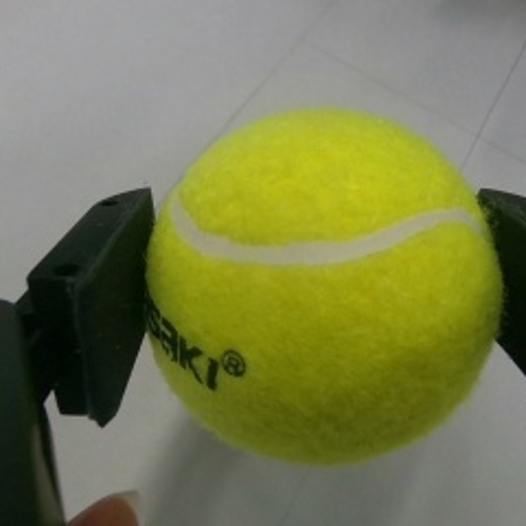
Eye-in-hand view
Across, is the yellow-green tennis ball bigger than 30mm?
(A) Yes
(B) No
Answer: A
